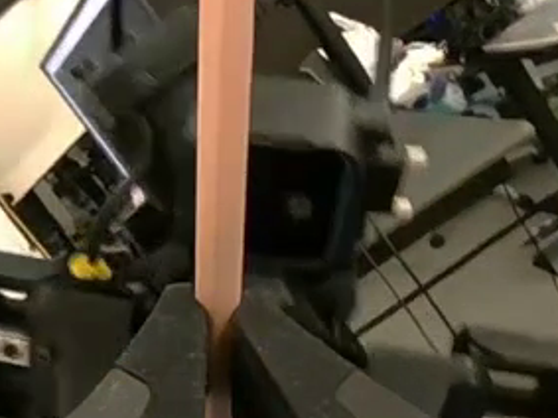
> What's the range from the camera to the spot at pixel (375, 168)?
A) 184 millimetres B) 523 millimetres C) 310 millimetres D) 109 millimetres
A
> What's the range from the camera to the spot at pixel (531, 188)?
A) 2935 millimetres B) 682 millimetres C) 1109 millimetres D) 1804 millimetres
A
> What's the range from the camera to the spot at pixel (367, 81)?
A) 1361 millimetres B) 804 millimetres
A
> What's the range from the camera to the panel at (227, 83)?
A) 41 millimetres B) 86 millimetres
B
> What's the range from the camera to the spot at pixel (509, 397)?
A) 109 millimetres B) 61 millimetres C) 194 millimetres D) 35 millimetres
C
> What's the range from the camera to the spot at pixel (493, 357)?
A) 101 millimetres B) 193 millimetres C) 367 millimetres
B
